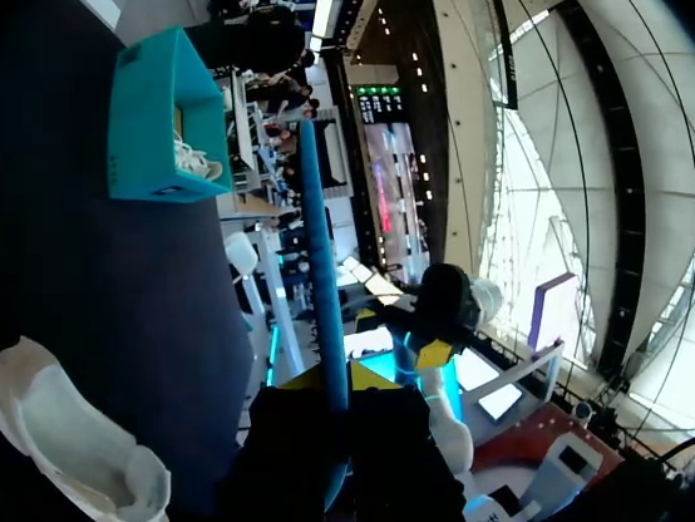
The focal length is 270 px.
Prompt: How far apart are the point at [521, 89] and the point at [427, 255] in real space, point to point? [metres] Tell me briefly.
Response: Straight line: 4.93m.

Prompt: How far apart are the point at [525, 143] and the point at [464, 374] in real space, point to point? [metres] Tell me briefly.
Response: Straight line: 4.74m.

Prompt: How far apart are the point at [568, 242] and the point at [521, 315] in real space, point to point? [metres] Tell me briefly.
Response: Straight line: 1.77m.

Prompt: Judging by depth only, is the point at [568, 242] nearer to the viewer than the point at [521, 315]? Yes or no?
Response: yes

